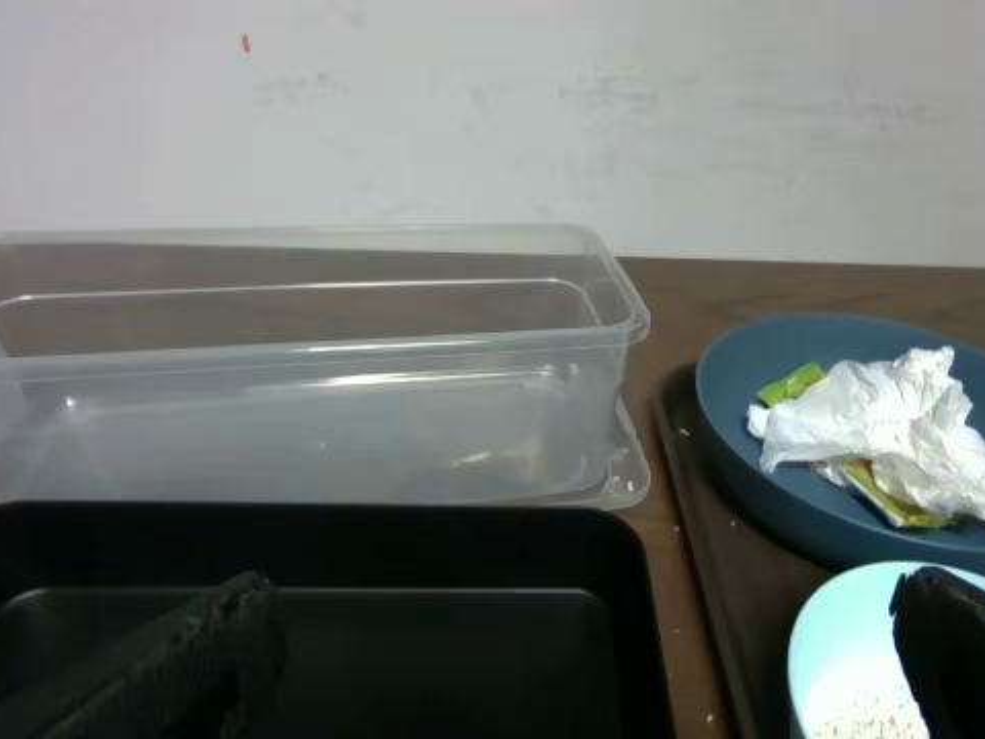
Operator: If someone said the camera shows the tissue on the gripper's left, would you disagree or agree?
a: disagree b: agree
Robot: a
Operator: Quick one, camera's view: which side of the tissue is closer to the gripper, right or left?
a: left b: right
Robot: a
